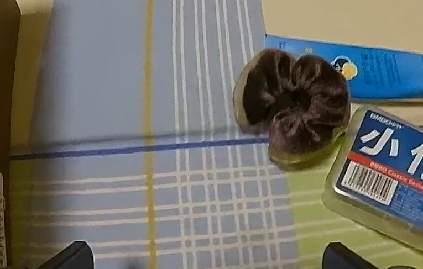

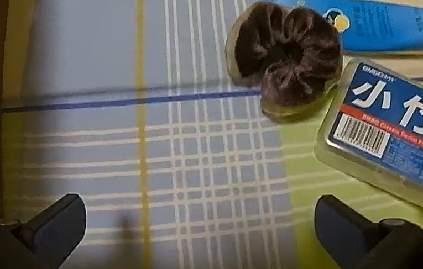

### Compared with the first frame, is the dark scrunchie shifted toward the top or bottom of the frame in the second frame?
Top

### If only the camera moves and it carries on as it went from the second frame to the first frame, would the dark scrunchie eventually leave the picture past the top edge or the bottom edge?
The bottom edge

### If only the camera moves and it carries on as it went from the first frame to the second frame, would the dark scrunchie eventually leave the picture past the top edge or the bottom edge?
The top edge

